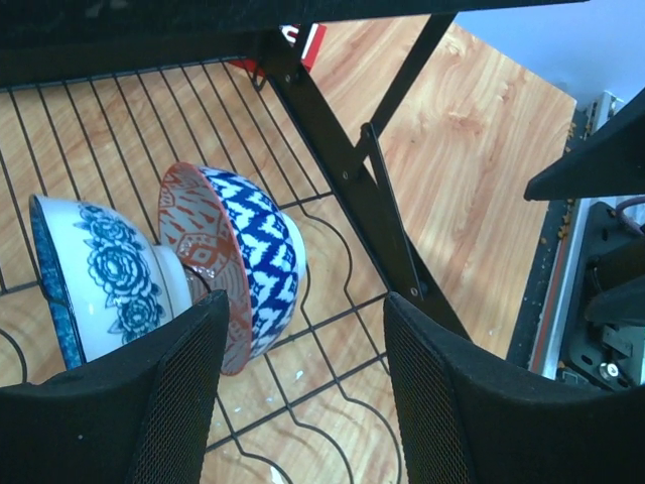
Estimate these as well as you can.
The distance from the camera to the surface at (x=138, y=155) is 0.328 metres.
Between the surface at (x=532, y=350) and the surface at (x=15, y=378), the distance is 0.374 metres.
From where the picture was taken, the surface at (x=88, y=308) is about 0.157 metres away.
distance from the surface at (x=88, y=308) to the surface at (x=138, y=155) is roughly 0.201 metres
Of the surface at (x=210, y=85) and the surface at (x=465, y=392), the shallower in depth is the surface at (x=465, y=392).
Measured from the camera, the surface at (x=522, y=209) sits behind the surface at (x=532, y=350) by 0.066 metres.
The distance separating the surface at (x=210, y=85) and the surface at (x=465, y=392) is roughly 0.372 metres.
